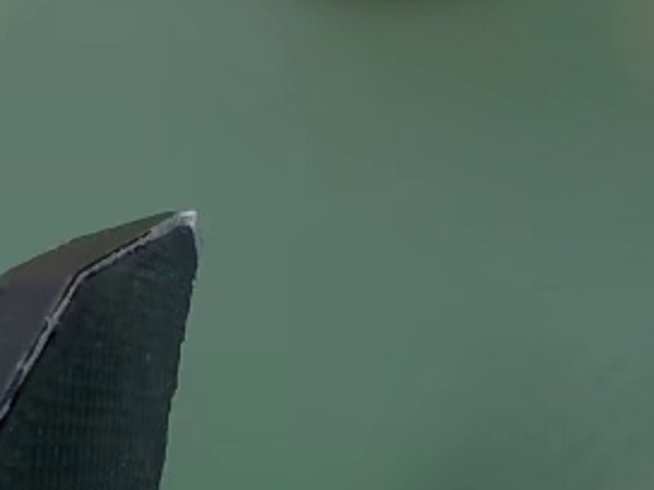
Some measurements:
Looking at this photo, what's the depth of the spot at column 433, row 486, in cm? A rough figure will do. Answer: around 14 cm
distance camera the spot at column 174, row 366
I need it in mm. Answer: around 96 mm
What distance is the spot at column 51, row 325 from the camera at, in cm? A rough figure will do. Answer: around 7 cm
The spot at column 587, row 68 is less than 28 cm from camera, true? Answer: yes
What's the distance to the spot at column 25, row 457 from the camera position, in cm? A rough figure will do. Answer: around 7 cm
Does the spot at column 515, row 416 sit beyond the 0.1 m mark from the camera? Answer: yes
